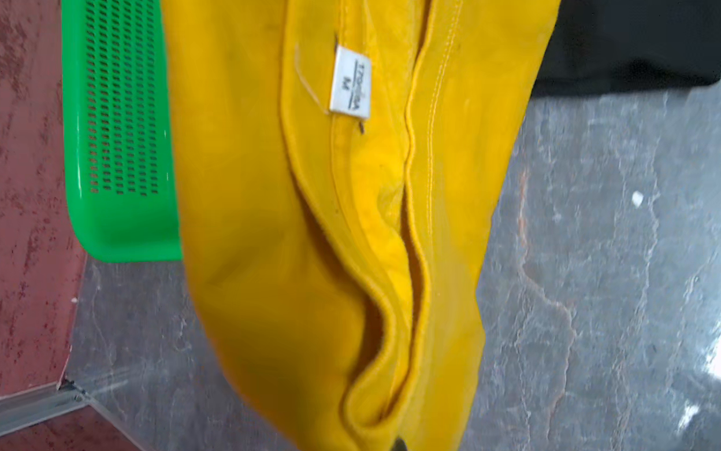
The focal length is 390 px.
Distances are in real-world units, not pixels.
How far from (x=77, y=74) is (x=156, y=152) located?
0.099 meters

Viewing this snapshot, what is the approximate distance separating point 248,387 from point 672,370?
0.985 ft

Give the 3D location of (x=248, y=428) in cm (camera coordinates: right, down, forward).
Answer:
(-12.0, 20.4, 41.3)

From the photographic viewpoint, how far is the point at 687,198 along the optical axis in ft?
0.840

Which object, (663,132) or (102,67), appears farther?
(102,67)

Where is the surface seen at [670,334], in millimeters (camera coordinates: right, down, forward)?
(210, 69, 257)

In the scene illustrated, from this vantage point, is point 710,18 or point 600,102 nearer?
point 710,18

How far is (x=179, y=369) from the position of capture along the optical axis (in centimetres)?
46.1

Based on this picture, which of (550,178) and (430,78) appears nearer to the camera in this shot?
(430,78)

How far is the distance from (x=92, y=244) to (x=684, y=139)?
1.629 ft

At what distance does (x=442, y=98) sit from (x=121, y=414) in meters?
0.566

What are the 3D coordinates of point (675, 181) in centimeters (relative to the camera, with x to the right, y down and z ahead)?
(21.3, -2.7, 25.9)

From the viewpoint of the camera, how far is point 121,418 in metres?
0.504

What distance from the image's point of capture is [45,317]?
0.558 meters

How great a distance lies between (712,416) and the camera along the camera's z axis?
246mm

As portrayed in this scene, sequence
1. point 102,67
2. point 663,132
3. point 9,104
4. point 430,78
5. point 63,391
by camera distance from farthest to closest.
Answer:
point 63,391 → point 9,104 → point 102,67 → point 663,132 → point 430,78

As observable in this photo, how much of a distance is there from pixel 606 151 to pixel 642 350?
0.434ft

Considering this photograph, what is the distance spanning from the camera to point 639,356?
0.264 meters

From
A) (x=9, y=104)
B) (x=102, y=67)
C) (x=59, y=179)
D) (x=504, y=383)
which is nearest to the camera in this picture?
(x=504, y=383)

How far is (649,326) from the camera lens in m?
0.262

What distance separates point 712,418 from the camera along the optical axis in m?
0.246

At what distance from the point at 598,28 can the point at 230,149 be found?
0.283m

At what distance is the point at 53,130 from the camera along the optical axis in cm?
50.4
